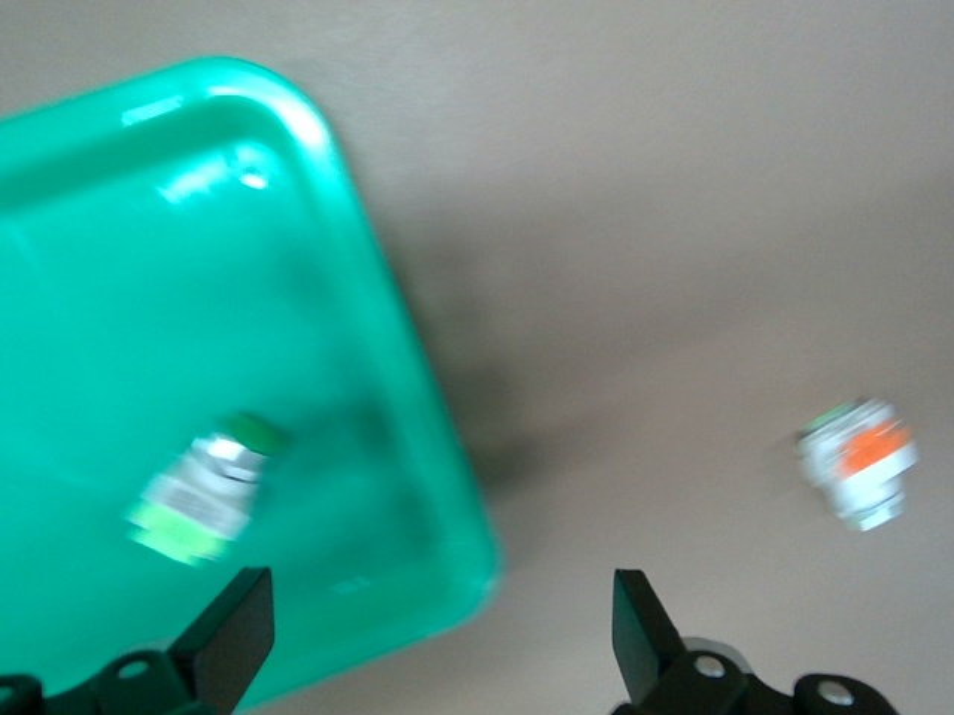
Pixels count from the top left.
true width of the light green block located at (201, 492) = 3.9 centimeters
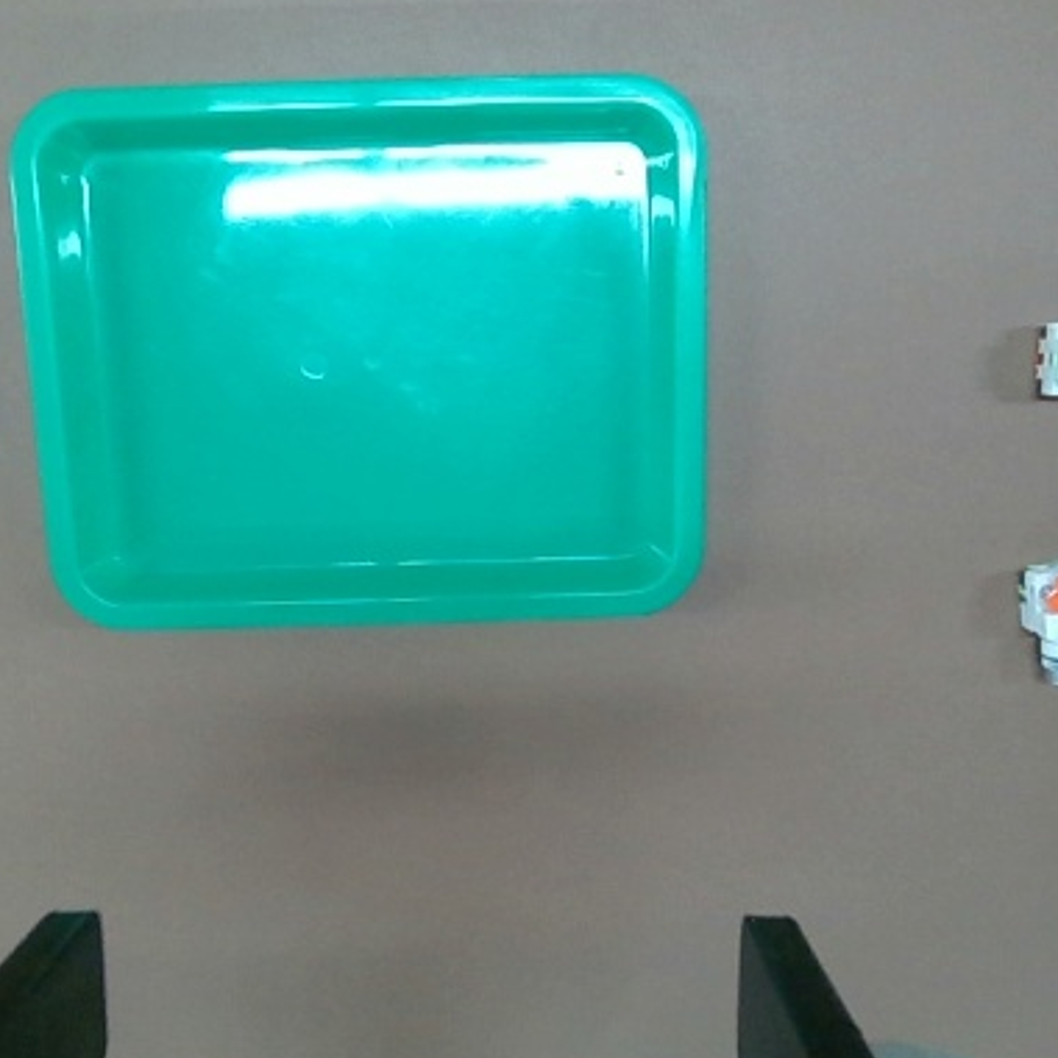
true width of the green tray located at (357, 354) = 33.2 centimeters
